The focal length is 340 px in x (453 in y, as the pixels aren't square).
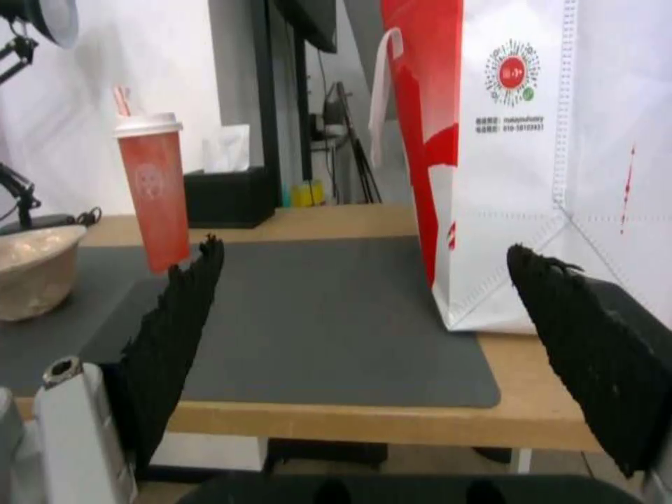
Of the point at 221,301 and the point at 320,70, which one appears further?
the point at 320,70

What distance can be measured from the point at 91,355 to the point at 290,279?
1.460ft

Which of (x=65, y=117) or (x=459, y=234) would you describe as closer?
(x=459, y=234)

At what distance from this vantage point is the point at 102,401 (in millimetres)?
66

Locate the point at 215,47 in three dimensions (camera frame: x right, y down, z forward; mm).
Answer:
(-328, -415, 917)

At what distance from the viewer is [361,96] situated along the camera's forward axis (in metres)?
3.032

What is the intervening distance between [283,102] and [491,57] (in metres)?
1.075

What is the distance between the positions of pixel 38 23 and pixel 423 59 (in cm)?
86.2

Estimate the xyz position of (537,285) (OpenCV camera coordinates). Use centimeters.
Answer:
(6.3, 0.8, 10.5)

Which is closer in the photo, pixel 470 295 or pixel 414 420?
pixel 414 420

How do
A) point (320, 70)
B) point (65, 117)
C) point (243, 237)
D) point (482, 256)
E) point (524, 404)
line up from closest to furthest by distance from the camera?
point (524, 404) < point (482, 256) < point (243, 237) < point (65, 117) < point (320, 70)

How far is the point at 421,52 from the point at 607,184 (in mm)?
200

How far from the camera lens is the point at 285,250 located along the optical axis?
0.623 meters

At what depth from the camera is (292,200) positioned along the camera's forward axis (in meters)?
1.212

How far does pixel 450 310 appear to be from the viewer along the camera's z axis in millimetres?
362

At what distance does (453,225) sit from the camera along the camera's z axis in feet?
1.136

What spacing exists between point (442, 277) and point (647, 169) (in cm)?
19.0

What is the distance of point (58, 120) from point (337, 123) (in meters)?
1.840

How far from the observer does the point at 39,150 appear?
102.7 centimetres

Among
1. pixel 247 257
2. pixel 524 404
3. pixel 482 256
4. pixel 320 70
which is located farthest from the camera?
pixel 320 70

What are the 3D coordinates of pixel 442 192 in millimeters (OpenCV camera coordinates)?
(111, -47, 353)

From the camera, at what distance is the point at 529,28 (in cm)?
30.6

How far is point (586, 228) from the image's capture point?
0.314 metres
